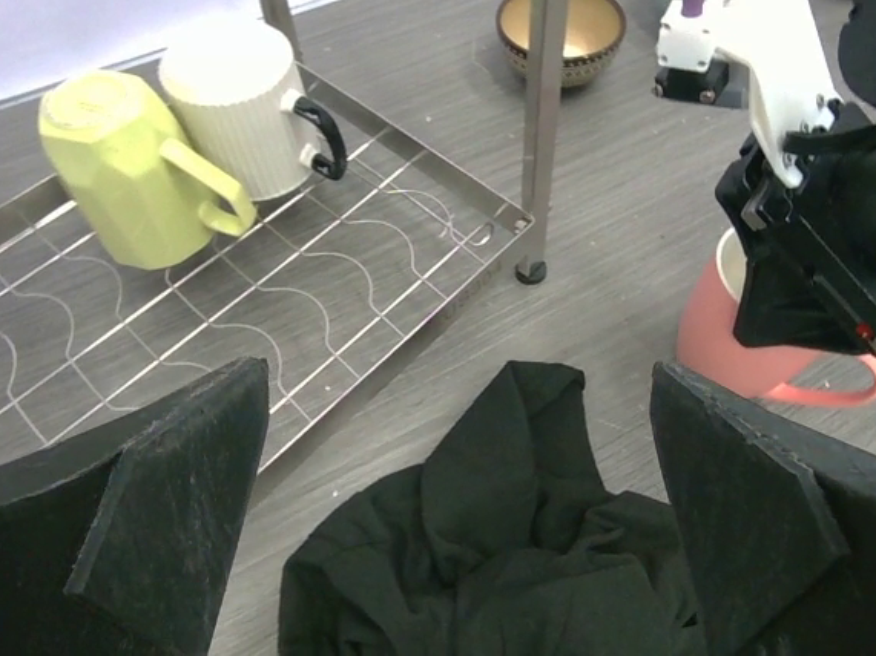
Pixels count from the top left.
(1) In terms of horizontal position, does the black cloth at 385,587 sit left of the gripper?
Solution: yes
(2) The black cloth at 385,587 remains still. In the picture, must the yellow mug at 146,187 travel down or up to get to it?
Solution: down
(3) To reach the white mug at 250,118, which way would the black cloth at 385,587 need to slide across the image, right or left?
Solution: left
(4) left or right: the dish rack at 16,341 position relative to gripper in the image?
Solution: left
(5) How must the white mug at 250,118 translate in the camera frame (left/right, up/down, forward/back) to arrive where the yellow mug at 146,187 is?
Solution: left: 5.6 centimeters, down: 4.7 centimeters, back: 2.3 centimeters
